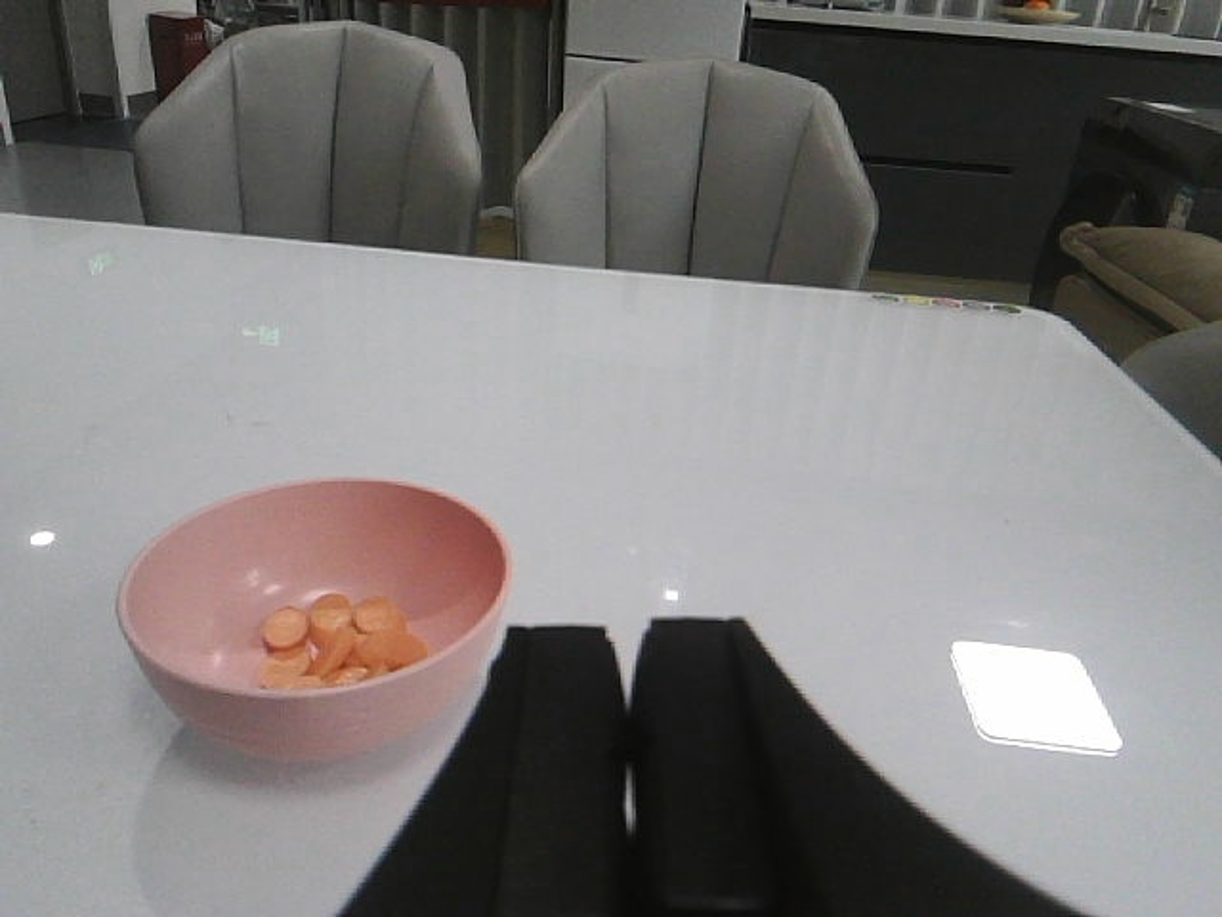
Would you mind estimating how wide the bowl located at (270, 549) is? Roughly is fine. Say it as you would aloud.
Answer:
One hundred twenty-two millimetres.
